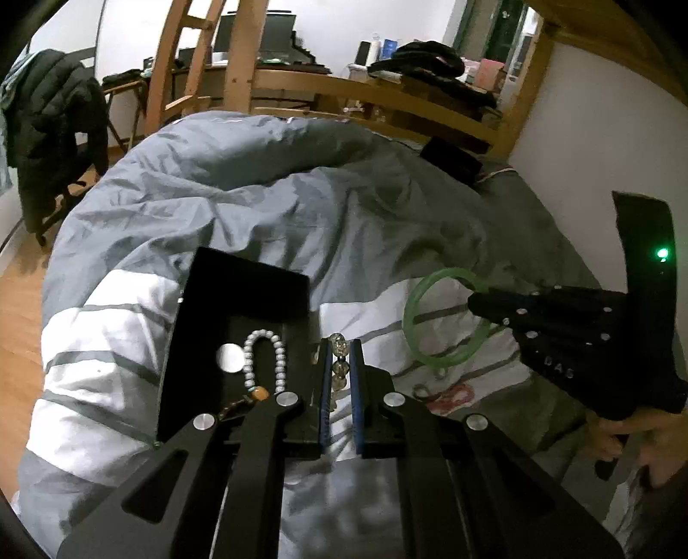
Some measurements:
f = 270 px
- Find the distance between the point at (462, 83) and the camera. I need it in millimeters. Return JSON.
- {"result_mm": 827}
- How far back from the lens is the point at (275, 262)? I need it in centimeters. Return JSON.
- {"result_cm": 30.8}
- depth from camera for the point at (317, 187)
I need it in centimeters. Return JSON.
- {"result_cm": 41.3}
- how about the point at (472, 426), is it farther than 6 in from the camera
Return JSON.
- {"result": false}
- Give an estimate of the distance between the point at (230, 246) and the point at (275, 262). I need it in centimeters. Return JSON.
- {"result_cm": 5.9}
